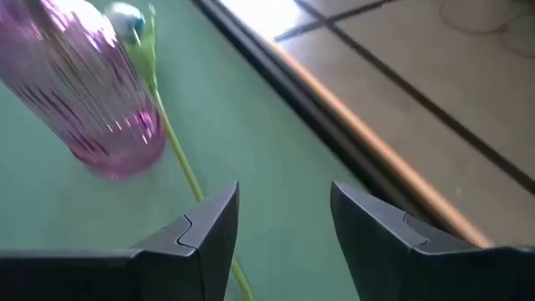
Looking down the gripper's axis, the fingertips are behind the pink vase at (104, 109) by 55 mm.
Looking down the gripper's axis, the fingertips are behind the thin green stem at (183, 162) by 92 mm.
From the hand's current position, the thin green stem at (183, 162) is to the left.
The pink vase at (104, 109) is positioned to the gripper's left.
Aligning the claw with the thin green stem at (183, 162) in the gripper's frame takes 73 mm to the left and 27 mm down.
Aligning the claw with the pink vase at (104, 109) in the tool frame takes 102 mm to the left and 22 mm up.
